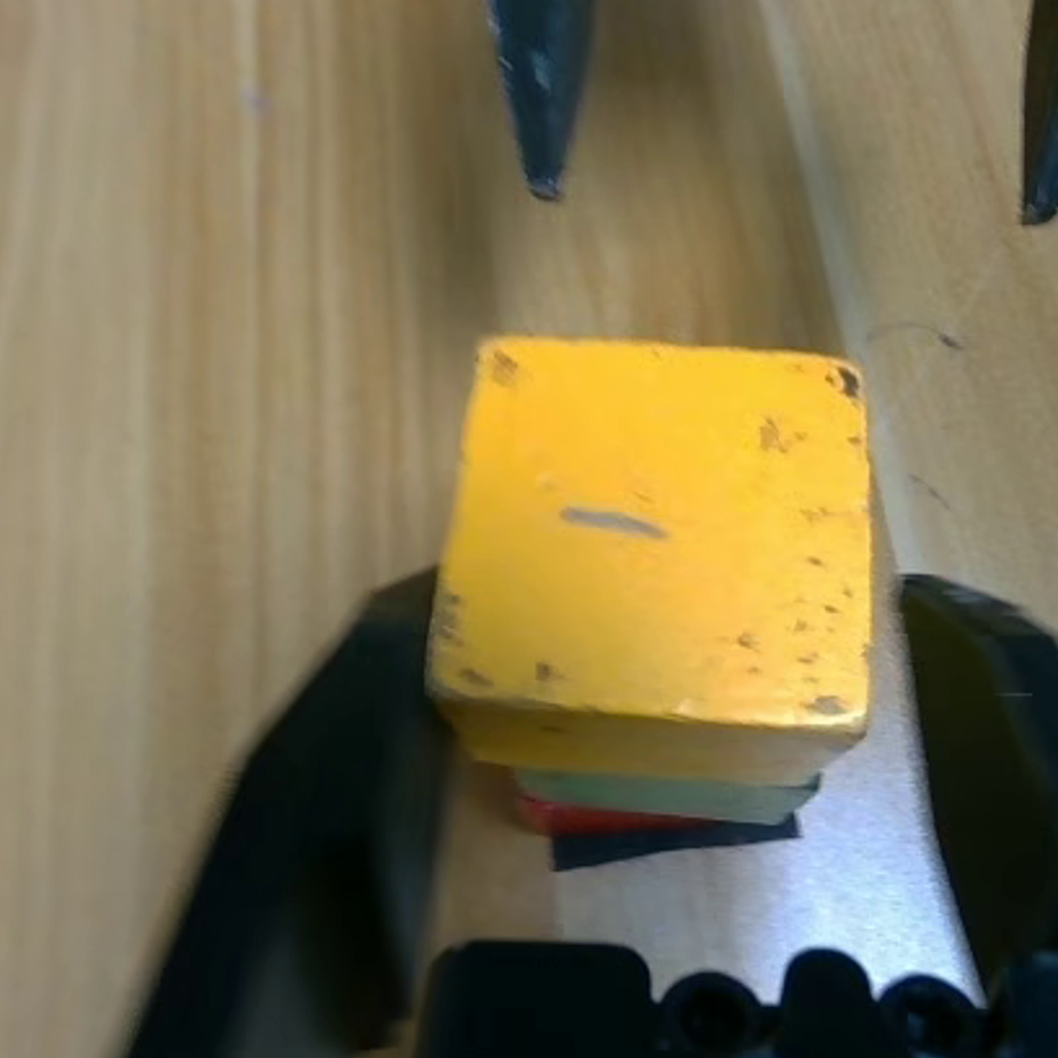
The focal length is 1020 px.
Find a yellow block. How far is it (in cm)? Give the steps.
Location: (655, 606)
Edge pixels: (642, 772), (670, 346)
Span in pixels = √((670 − 642)² + (772 − 346)²) = 427 px
True span ≈ 4.3 cm
Depth = focal length × true span / span in pixels = 1020 × 4.3 / 427 = 10.3 cm
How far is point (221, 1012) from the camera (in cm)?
6.2
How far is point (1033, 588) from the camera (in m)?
0.219
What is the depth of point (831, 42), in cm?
27.7
